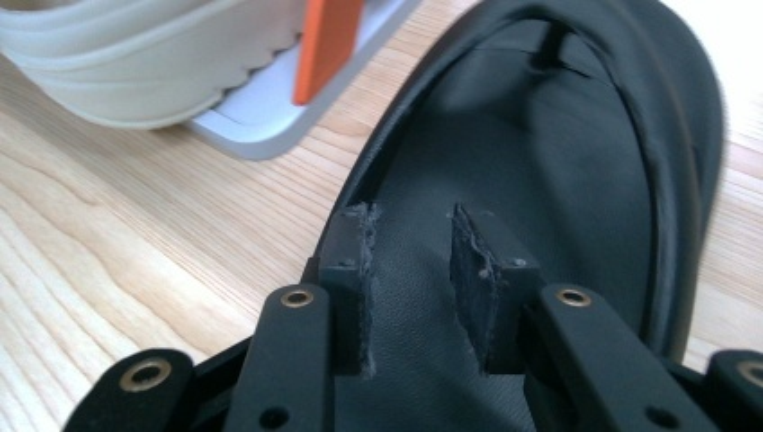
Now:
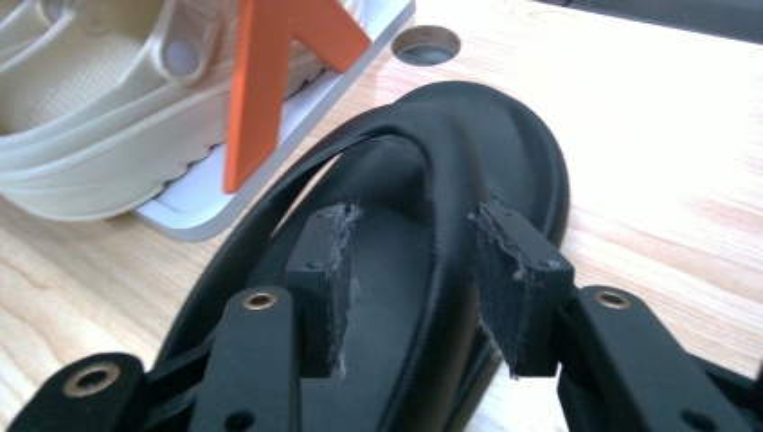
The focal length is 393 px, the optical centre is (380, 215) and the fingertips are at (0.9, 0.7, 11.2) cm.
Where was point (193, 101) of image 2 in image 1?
out of view
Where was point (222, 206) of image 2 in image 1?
[290, 119]
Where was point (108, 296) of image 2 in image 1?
[164, 216]
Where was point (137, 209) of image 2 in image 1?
[194, 119]
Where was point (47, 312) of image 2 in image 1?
[99, 230]
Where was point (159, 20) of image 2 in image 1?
out of view
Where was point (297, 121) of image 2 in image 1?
[373, 28]
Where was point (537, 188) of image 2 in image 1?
[695, 114]
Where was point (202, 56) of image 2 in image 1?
out of view
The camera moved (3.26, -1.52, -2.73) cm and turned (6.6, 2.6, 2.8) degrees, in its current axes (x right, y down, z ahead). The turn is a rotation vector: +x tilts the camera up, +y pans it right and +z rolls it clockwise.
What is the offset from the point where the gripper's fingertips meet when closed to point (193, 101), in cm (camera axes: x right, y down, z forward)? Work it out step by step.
Same point in image 1: out of view, so can't triangulate
Estimated depth ≈ 19.6 cm
Right of the camera = (x − centre x) × depth ÷ focal length = (193 − 380) × 19.6 ÷ 393 = -9.3 cm
Down from the camera = (y − centre y) × depth ÷ focal length = (101 − 215) × 19.6 ÷ 393 = -5.7 cm
Offset = (right, down, depth) − fingertips = (-9.3, -5.7, 19.6) − (0.9, 0.7, 11.2) = (-10.2, -6.4, 8.4) cm
Would the fingertips close on that exact spot? no
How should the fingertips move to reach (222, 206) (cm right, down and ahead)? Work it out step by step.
Same point in image 1: (290, 119)
Lens distortion: small
Corrected for the turn = (290, 119) rotated by (-6.6, -2.6, -2.8) degrees = (270, 170)
Parallax in x = 270 − 222 = 48 px
Pixels from centre = 270 − 380 = -110 px
Depth = (focal length × move right − pixels from centre × move ahead) ÷ parallax = (393 × 3.26 − (-110) × (-2.73)) ÷ 48 = (1281.18 − 300.3) ÷ 48 = 980.88 ÷ 48 = 20.4 cm
Right of the camera = (x − centre x) × depth ÷ focal length = (222 − 380) × 20.4 ÷ 393 = -8.2 cm
Down from the camera = (y − centre y) × depth ÷ focal length = (206 − 215) × 20.4 ÷ 393 = -0.5 cm
Offset = (right, down, depth) − fingertips = (-8.2, -0.5, 20.4) − (0.9, 0.7, 11.2) = (-9.1, -1.2, 9.2) cm
Would the fingertips close on that exact spot? no
